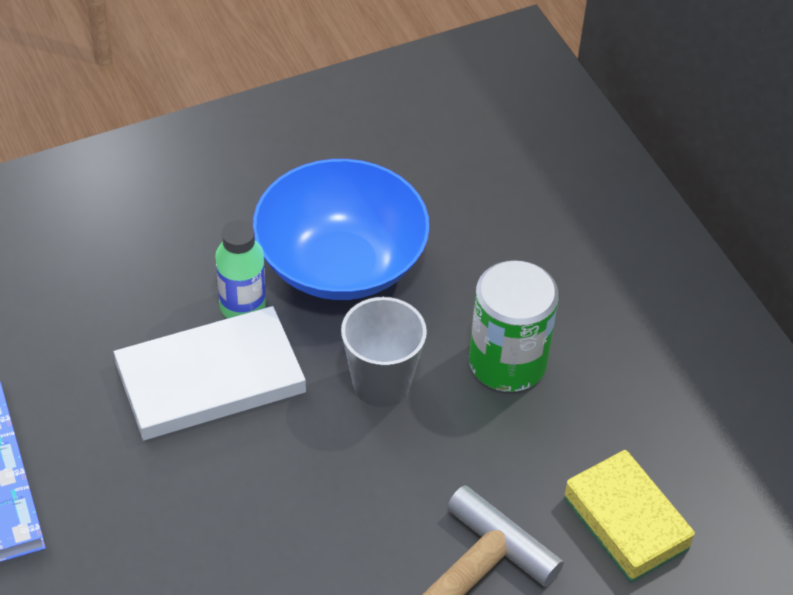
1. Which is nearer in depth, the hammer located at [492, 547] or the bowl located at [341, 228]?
the hammer
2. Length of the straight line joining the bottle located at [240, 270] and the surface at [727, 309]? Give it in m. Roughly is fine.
0.5 m
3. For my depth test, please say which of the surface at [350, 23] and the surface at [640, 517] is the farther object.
the surface at [350, 23]
